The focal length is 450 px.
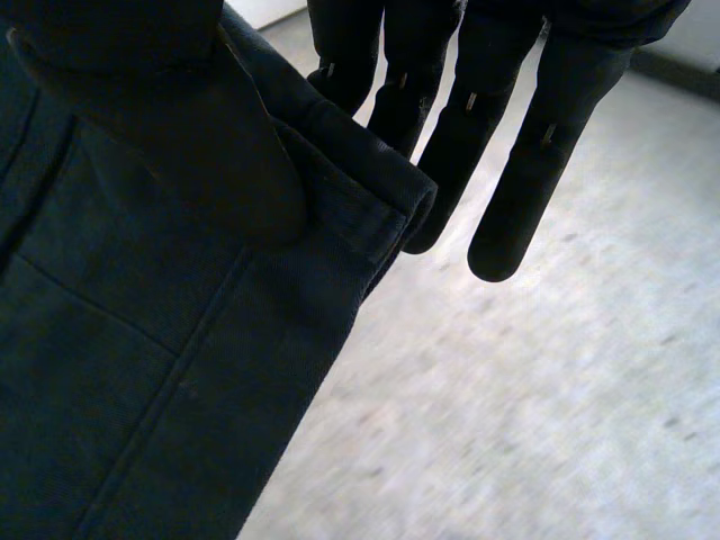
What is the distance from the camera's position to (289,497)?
451mm

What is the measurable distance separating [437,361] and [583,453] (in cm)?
18.2

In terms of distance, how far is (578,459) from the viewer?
0.47 meters

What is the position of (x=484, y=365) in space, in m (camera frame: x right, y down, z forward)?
(0.156, 0.120, 0.539)

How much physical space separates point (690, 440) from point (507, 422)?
0.632 ft

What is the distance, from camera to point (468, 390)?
0.52 m

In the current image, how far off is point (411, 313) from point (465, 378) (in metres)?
0.11

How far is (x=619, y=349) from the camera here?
547mm

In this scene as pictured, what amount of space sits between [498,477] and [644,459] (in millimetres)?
157

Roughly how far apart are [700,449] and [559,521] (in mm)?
179

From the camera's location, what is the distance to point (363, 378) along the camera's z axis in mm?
531

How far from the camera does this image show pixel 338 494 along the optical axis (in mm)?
452

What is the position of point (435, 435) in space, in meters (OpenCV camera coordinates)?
(0.088, 0.187, 0.487)

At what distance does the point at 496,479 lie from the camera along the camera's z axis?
0.46m

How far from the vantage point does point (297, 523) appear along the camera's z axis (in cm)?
43.6

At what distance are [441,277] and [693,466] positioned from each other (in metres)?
0.34

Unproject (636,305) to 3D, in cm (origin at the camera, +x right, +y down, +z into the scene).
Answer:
(37.3, 5.2, 58.5)

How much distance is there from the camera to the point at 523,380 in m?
0.53

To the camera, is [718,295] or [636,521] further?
[718,295]
